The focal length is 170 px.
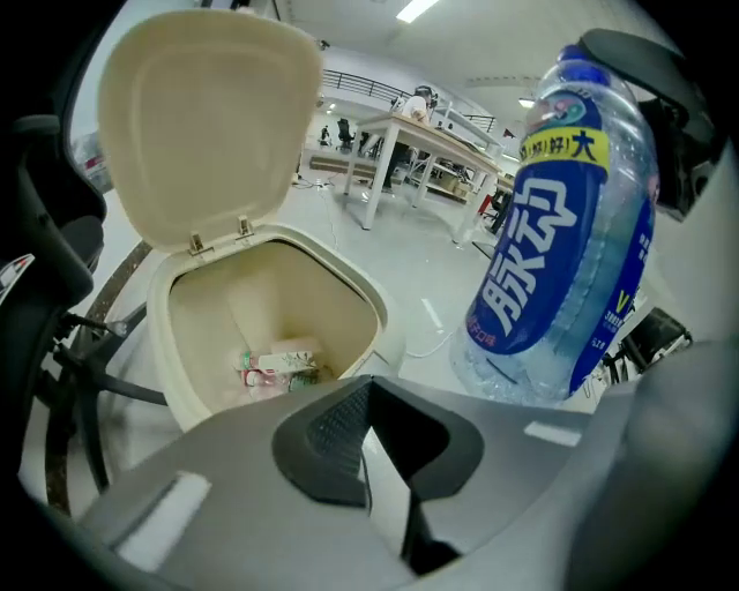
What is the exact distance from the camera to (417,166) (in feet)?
11.39

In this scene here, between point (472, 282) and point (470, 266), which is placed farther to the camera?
point (470, 266)

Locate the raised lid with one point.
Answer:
[203,117]

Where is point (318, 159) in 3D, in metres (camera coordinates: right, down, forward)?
(-0.910, -2.439, 2.666)

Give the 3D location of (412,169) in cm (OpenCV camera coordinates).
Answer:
(103.5, -288.5, 348.3)

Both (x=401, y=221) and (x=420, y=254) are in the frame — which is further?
(x=401, y=221)

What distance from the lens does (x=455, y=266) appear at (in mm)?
1176

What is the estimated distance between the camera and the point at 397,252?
1.09 metres

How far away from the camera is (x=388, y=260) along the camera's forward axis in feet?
3.26

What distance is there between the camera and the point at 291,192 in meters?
1.49

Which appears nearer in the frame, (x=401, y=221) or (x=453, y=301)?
(x=453, y=301)

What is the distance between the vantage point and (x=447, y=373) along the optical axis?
1.885 ft

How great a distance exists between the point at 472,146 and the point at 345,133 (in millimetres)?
5947

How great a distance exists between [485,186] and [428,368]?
1.48 metres

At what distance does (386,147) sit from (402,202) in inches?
52.54

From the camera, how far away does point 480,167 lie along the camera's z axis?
40.00 inches

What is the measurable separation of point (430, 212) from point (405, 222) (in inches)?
31.34

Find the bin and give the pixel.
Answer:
[360,291]

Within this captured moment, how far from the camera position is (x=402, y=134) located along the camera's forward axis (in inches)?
35.77
